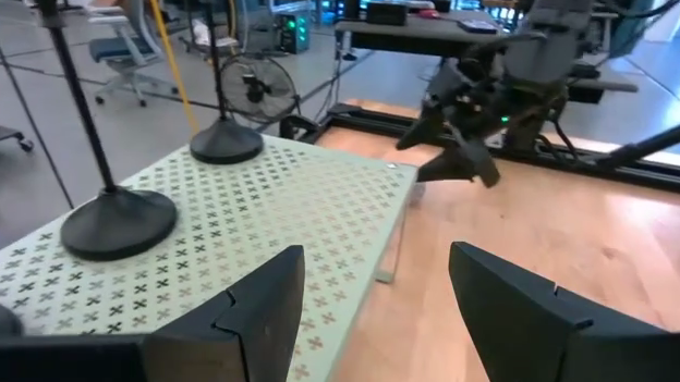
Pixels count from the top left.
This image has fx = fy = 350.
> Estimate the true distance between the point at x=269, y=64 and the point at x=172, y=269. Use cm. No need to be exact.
235 cm
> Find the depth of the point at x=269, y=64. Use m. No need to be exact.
2.35 m
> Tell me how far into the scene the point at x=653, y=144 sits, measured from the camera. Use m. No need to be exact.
0.56 m
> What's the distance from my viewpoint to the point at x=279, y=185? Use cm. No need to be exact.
29 cm
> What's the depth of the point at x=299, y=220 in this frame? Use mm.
249 mm
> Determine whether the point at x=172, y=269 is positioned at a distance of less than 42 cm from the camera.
yes
